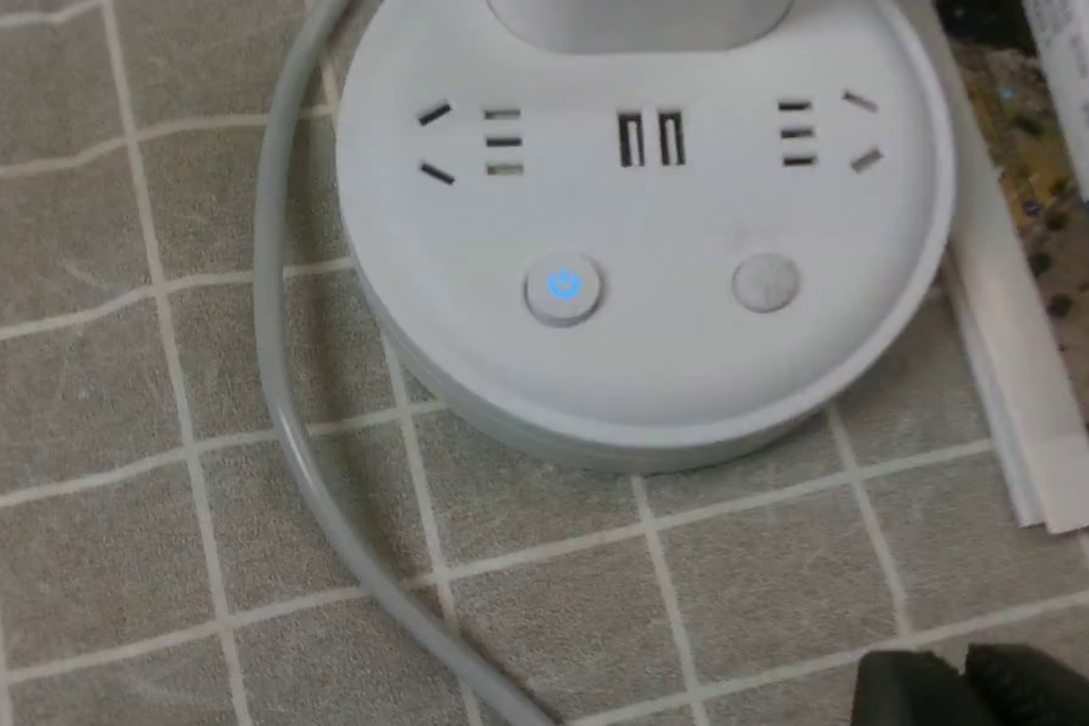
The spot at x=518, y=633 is 0mm above the tabletop.
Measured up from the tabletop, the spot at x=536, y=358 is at 28mm.
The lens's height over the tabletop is 240mm.
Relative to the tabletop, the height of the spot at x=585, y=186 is 30mm.
